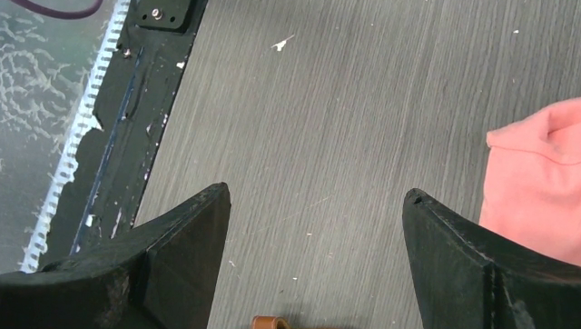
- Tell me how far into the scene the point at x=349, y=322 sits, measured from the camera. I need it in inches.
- About 10.9 inches.
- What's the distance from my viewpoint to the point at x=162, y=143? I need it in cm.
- About 38.5 centimeters.
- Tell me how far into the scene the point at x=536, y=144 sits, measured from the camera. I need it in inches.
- About 8.7 inches.
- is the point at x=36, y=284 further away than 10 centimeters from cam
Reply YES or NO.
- NO.
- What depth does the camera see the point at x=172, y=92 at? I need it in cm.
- About 39.2 centimeters.
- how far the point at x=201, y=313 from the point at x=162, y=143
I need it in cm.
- About 28.6 centimeters.
